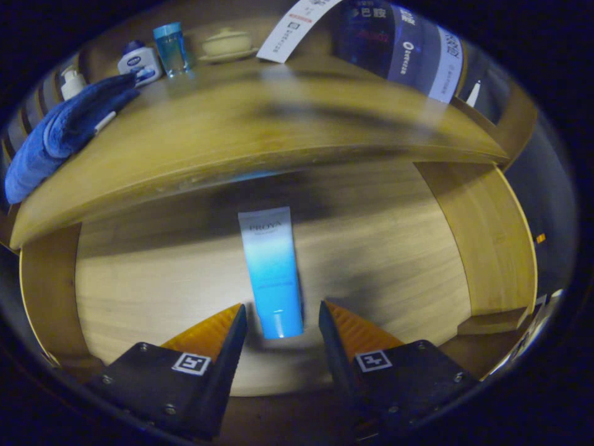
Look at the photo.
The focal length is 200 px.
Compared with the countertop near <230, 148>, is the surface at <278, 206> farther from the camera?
Yes
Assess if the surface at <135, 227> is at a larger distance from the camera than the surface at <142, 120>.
Yes
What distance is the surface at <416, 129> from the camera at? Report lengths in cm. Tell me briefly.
9 cm.
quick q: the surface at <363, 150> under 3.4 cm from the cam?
No
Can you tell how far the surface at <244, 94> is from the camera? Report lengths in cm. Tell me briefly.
10 cm, roughly.
